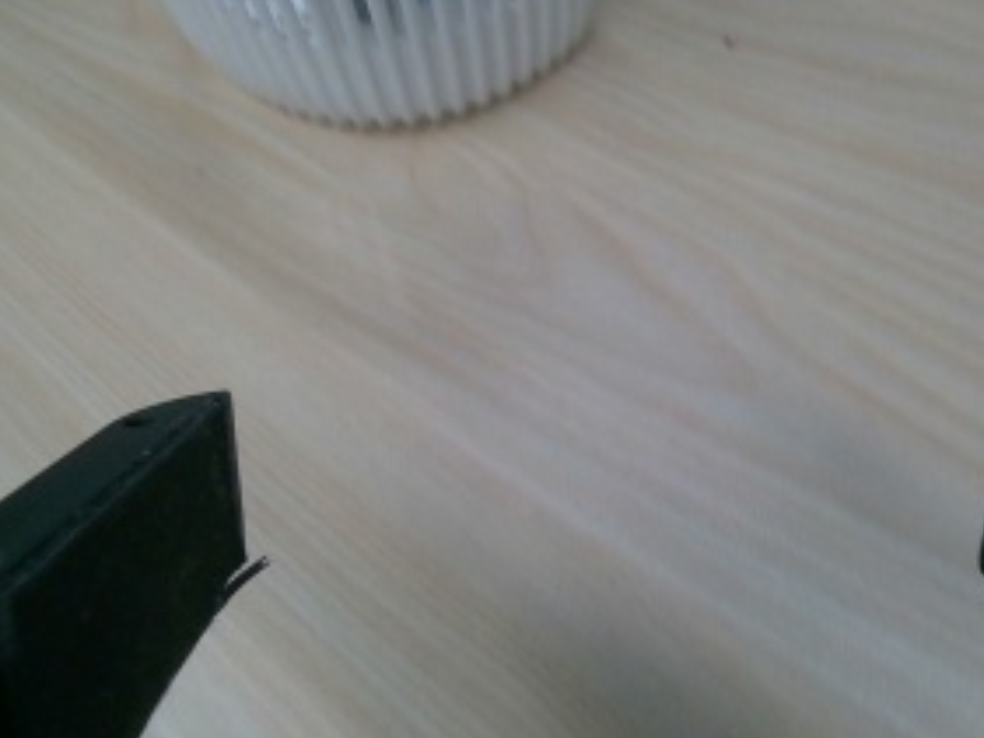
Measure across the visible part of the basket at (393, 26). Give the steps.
Physical size ≈ 11.9 cm
Edge pixels: (183, 34), (586, 34)
Size in the image = 586 - 183 = 403 px
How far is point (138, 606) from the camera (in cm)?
7.0
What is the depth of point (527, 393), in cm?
17.6
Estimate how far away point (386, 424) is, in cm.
17.4
